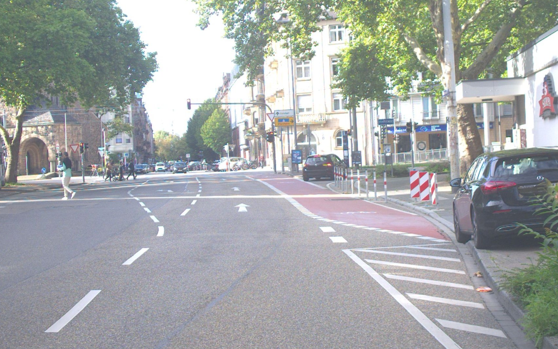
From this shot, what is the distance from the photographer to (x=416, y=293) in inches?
480

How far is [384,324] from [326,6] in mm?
30868

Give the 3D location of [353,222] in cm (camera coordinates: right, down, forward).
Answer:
(165, 104, 2472)

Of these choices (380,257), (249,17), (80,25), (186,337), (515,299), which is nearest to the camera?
(186,337)

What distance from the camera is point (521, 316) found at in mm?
10199

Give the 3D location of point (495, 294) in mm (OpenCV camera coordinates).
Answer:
(2327, 1282, 12086)

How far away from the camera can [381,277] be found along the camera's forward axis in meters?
13.7

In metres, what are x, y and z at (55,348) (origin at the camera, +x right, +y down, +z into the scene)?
(-1.78, 1.38, 8.91)

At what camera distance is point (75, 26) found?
59756mm

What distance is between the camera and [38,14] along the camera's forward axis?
199 ft

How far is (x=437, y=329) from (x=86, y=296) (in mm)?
4298

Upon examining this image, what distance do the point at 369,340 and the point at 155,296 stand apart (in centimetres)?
347

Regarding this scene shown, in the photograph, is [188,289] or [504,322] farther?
[188,289]

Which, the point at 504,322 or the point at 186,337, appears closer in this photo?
the point at 186,337

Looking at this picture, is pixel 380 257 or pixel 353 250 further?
pixel 353 250

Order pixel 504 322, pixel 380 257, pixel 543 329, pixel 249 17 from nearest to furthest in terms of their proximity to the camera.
1. pixel 543 329
2. pixel 504 322
3. pixel 380 257
4. pixel 249 17

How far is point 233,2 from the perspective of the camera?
4398 cm

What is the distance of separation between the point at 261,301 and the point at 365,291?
1.38 m

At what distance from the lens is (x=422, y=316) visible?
34.1 feet

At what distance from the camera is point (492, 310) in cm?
1081

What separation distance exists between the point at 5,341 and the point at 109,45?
211ft

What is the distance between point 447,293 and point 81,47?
53.3 m

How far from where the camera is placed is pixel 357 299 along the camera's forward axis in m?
11.6
